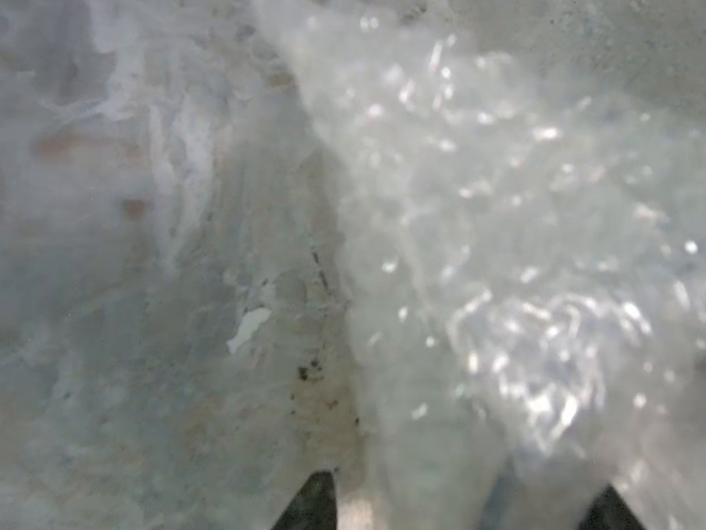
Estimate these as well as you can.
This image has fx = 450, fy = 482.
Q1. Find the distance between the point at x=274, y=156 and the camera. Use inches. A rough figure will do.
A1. 4

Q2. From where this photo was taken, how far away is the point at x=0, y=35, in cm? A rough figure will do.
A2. 10

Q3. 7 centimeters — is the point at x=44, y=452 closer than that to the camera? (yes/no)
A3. no

